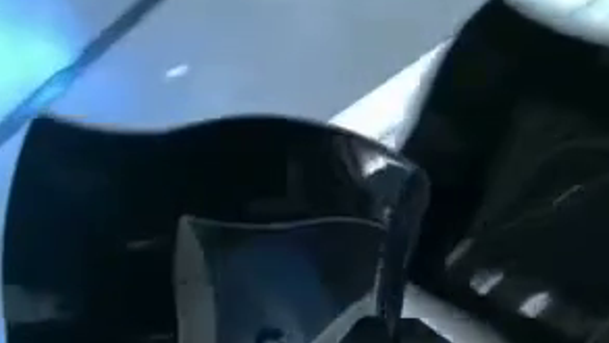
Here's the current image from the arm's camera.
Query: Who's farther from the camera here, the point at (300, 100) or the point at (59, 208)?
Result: the point at (300, 100)
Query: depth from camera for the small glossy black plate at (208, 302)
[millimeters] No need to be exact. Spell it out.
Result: one hundred thirty-eight millimetres
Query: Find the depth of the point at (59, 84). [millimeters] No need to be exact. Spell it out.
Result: two thousand two hundred forty-four millimetres
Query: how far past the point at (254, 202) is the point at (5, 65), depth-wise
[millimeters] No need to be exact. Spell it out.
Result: two thousand three hundred thirty-one millimetres
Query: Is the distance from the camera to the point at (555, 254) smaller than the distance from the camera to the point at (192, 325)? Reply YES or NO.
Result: NO
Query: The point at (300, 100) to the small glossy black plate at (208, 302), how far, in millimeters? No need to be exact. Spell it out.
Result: one thousand four hundred seventy-seven millimetres
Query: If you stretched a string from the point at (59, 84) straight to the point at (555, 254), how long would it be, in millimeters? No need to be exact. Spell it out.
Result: two thousand two hundred fifty-three millimetres
